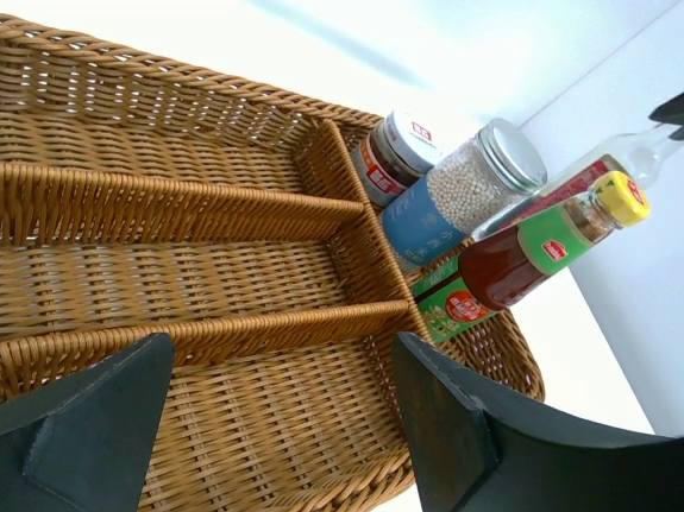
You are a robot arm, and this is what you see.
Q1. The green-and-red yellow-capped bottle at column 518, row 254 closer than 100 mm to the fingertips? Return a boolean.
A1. False

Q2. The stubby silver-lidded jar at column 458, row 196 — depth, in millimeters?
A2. From the viewpoint of this photo, the stubby silver-lidded jar at column 458, row 196 is 327 mm away.

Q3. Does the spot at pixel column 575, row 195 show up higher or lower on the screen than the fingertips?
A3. The spot at pixel column 575, row 195 is higher in the image.

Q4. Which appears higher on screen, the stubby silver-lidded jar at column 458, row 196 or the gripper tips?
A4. The stubby silver-lidded jar at column 458, row 196 is higher in the image.

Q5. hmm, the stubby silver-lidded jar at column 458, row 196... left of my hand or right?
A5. The side of the gripper that the stubby silver-lidded jar at column 458, row 196 is on is the right.

